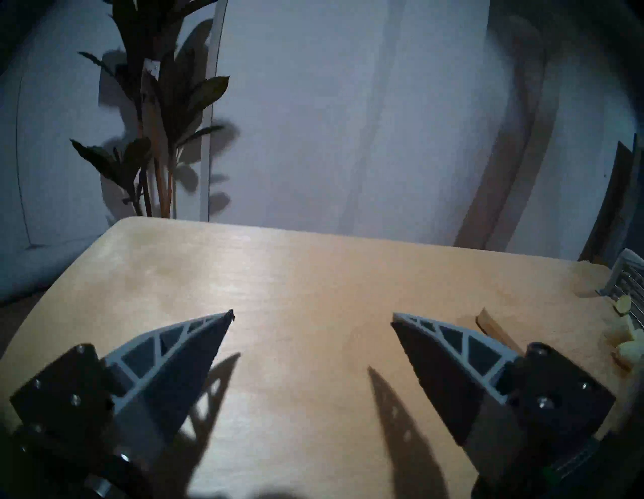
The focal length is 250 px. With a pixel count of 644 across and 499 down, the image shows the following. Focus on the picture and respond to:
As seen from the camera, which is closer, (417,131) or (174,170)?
(174,170)

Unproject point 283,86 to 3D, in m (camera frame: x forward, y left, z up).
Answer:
(1.162, 0.165, 0.811)

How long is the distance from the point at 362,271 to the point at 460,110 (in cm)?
139.2

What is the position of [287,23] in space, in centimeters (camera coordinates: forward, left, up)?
(102.0, 13.8, 108.4)

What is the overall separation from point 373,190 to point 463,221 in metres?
0.911

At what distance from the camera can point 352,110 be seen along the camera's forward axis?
4.149 feet

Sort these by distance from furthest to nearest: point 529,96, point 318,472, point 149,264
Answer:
point 529,96, point 149,264, point 318,472

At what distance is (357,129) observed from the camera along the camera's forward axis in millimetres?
1314

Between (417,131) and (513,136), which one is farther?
(513,136)

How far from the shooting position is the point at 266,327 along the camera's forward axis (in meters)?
0.166

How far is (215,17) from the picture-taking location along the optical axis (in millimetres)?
837

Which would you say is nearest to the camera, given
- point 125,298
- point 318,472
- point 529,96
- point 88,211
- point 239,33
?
point 318,472

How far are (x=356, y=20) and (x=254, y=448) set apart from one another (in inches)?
61.99

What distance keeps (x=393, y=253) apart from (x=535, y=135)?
2.028 meters

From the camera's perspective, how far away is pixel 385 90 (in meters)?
1.098

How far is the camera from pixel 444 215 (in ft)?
5.557

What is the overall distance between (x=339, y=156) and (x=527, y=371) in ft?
4.691

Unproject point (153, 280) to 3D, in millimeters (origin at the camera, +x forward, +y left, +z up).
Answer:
(182, 128, -26)

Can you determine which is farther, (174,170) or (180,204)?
(180,204)

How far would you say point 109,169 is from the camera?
0.788 m

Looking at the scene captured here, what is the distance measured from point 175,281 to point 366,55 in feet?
4.738

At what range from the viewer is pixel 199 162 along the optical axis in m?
1.092

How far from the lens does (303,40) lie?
3.514 ft
